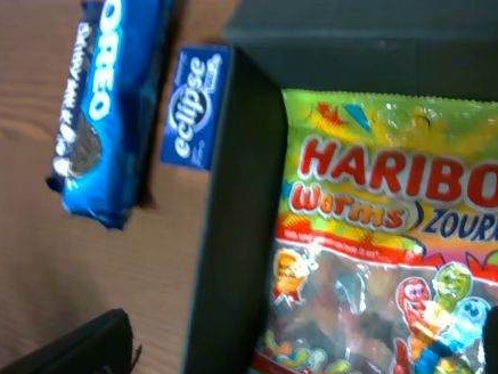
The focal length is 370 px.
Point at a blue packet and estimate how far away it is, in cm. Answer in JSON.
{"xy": [112, 90], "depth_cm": 23.1}
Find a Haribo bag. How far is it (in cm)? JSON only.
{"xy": [423, 178], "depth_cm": 18.6}
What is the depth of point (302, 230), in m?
0.20
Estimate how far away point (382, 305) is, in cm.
18.7
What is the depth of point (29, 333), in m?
0.29
